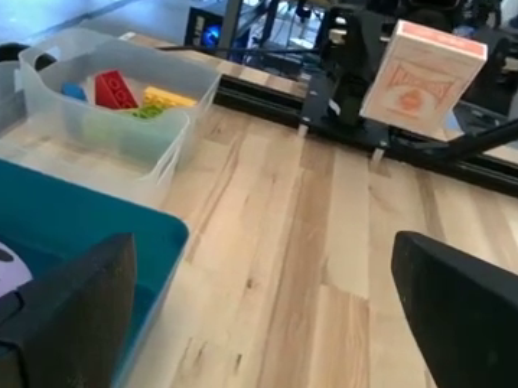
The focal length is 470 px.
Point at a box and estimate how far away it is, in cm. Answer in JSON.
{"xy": [433, 61], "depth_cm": 34.9}
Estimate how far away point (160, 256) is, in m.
0.338
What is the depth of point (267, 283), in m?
0.395
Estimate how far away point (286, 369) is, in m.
0.327
